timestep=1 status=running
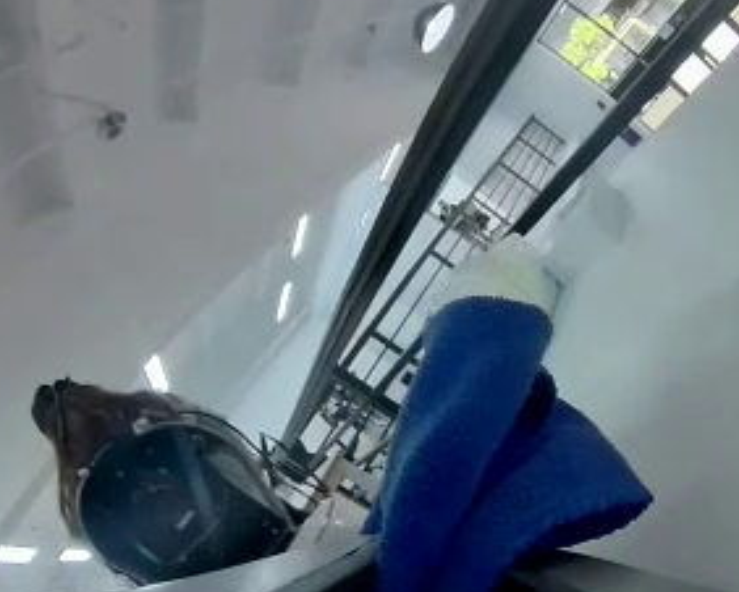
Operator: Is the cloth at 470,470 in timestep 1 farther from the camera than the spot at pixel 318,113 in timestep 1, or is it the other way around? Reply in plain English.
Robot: Ranking the cloth at 470,470 in timestep 1 and the spot at pixel 318,113 in timestep 1 by depth, the farther comes out as the spot at pixel 318,113 in timestep 1.
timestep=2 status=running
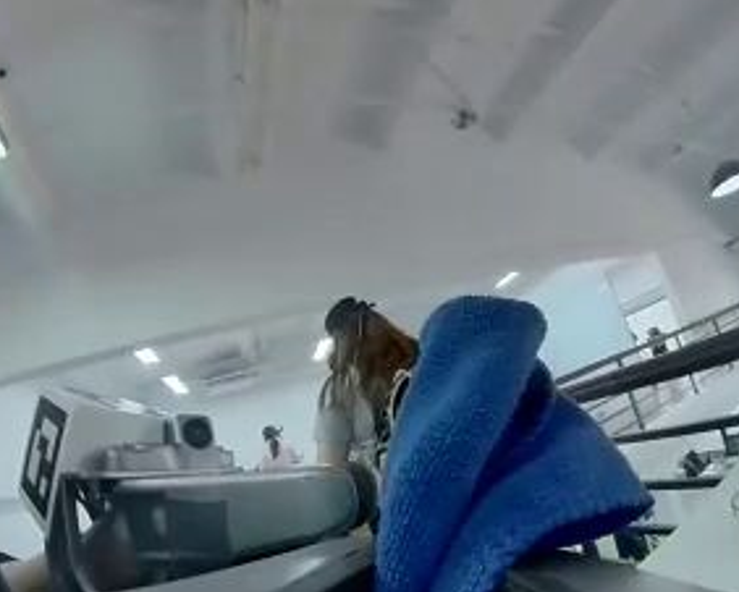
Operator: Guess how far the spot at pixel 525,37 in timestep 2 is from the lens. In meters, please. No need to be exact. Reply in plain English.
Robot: From where the picture was taken, the spot at pixel 525,37 in timestep 2 is about 3.2m away.
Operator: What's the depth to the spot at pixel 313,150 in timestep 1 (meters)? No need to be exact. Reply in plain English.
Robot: The spot at pixel 313,150 in timestep 1 is at a depth of 4.5m.
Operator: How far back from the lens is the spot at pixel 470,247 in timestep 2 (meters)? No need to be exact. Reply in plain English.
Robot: The spot at pixel 470,247 in timestep 2 appears at a camera distance of 4.0m.
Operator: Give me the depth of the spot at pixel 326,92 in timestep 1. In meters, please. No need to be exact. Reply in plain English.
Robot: The camera depth at the spot at pixel 326,92 in timestep 1 is 4.8m.
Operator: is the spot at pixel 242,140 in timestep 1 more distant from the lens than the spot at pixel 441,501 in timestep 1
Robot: yes
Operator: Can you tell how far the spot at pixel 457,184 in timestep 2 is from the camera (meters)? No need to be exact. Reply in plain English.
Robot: Relative to the camera, the spot at pixel 457,184 in timestep 2 sits at a depth of 4.0m.
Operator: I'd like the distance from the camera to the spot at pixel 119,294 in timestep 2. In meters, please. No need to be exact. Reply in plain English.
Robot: From where the picture was taken, the spot at pixel 119,294 in timestep 2 is about 3.1m away.
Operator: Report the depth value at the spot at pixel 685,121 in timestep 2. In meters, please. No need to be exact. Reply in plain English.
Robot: The spot at pixel 685,121 in timestep 2 appears at a camera distance of 4.1m.
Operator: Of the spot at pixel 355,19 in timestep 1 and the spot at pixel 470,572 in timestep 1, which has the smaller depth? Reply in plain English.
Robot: Of the spot at pixel 355,19 in timestep 1 and the spot at pixel 470,572 in timestep 1, the lower depth value goes to the spot at pixel 470,572 in timestep 1.
